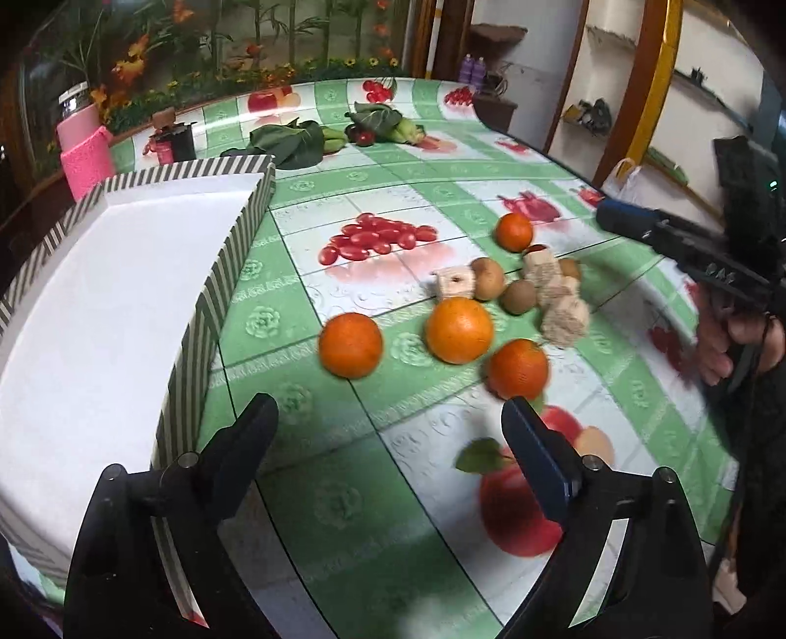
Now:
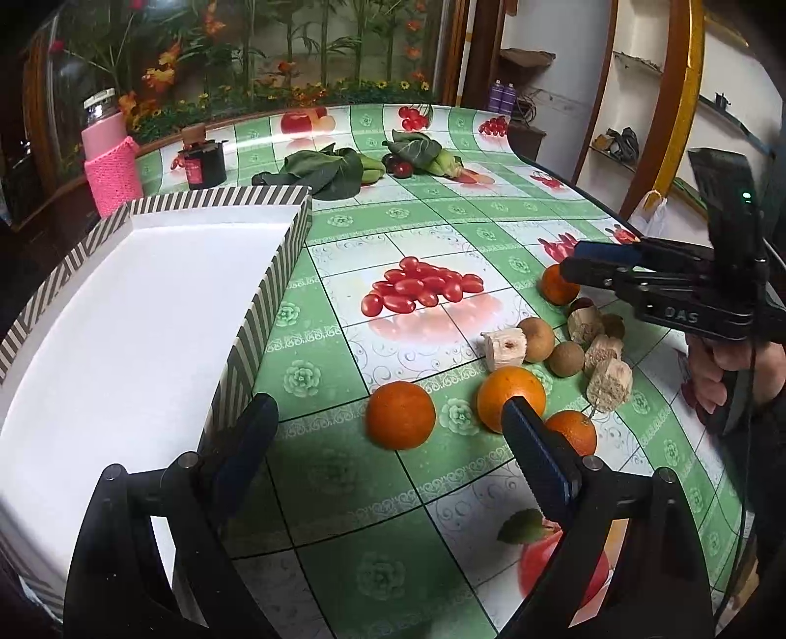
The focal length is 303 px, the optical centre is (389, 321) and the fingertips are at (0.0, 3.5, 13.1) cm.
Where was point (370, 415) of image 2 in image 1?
[324, 348]
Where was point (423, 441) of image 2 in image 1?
[375, 371]
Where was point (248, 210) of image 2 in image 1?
[215, 180]
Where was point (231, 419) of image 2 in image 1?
[199, 361]
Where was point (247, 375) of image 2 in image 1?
[214, 322]
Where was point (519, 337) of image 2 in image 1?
[465, 272]
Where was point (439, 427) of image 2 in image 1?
[391, 359]
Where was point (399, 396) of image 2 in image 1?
[352, 331]
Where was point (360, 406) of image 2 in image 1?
[316, 342]
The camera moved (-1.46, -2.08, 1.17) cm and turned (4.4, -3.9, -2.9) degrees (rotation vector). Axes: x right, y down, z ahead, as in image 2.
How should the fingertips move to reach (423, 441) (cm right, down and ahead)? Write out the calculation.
In image 1: (375, 371)
Lens distortion: too large to triangulate
Depth by eye ≈ 12.6 cm
Right of the camera ≈ 1.5 cm
Down from the camera ≈ 5.3 cm
Offset = (right, down, depth) - fingertips = (1.5, 5.3, 12.6) - (0.0, 3.5, 13.1) = (1.5, 1.8, -0.5) cm
Would closing now pinch that exact spot? maybe
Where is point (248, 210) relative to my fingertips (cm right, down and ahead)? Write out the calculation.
In image 1: (215, 180)
Lens distortion: too large to triangulate
Depth by eye ≈ 24.4 cm
Right of the camera ≈ -13.0 cm
Down from the camera ≈ -10.2 cm
Offset = (right, down, depth) - fingertips = (-13.0, -10.2, 24.4) - (0.0, 3.5, 13.1) = (-13.0, -13.7, 11.3) cm
Would closing now pinch that exact spot? no
